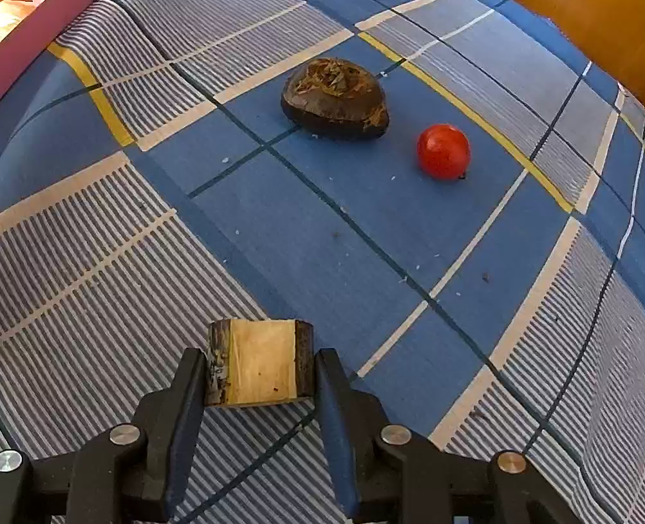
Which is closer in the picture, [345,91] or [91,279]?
[91,279]

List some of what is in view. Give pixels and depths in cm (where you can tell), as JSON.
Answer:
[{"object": "blue plaid cloth", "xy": [332, 255], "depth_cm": 15.6}, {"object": "dark water chestnut", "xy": [335, 100]}, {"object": "red cherry tomato", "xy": [443, 150], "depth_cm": 16.9}]

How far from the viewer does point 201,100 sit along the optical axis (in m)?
0.18

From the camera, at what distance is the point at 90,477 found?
0.187 ft

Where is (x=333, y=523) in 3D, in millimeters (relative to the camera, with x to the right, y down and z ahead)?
(7, 89, 115)

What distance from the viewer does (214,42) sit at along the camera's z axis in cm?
19.7

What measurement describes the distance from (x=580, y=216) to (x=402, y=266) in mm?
125

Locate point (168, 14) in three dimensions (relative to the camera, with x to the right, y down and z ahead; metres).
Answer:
(-0.089, -0.154, 0.195)

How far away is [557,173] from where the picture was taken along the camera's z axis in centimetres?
20.2

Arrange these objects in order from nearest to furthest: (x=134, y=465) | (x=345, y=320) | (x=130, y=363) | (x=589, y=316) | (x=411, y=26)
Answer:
(x=134, y=465), (x=130, y=363), (x=345, y=320), (x=589, y=316), (x=411, y=26)

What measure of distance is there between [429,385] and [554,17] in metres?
0.40

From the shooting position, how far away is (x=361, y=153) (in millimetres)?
180

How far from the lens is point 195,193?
0.511ft

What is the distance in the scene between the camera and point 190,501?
109 mm

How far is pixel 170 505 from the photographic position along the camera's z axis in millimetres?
64

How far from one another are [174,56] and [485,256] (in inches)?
7.46

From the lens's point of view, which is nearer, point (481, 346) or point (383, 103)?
point (481, 346)

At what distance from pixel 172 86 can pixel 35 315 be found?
0.425 ft
